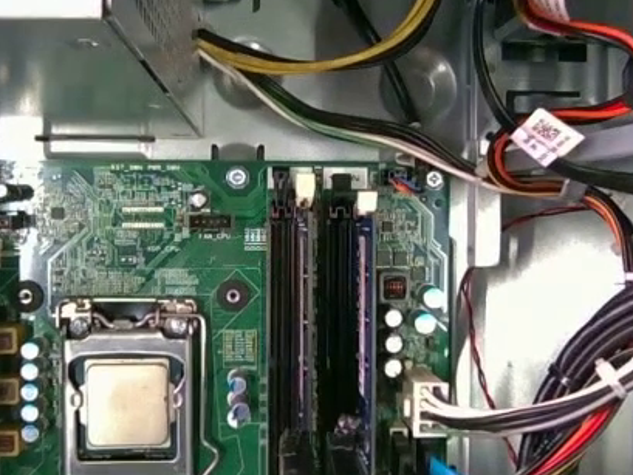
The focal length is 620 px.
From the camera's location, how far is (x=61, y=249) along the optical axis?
219 millimetres

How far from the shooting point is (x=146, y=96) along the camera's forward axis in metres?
0.141

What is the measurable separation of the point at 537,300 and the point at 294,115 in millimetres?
126

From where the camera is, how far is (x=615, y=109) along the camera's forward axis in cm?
17.0

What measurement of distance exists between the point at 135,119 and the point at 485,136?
0.132m

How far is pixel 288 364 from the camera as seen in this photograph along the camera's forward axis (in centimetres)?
22.4

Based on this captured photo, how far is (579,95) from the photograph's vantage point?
0.241m

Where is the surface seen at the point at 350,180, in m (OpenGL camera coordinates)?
(0.012, 0.020, -0.219)

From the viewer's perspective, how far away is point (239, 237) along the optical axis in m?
0.225

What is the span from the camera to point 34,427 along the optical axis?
213mm

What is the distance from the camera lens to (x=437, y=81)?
0.241 metres

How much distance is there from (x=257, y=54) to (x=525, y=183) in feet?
0.333

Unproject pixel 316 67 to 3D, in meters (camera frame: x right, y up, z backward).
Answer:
(0.000, 0.054, -0.192)

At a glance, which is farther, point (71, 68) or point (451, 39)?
point (451, 39)

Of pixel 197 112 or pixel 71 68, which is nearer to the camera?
pixel 71 68

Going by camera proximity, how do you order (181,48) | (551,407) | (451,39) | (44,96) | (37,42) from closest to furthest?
(37,42) < (44,96) < (181,48) < (551,407) < (451,39)

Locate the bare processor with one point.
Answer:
(127,403)

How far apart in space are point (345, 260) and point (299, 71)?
6.6cm
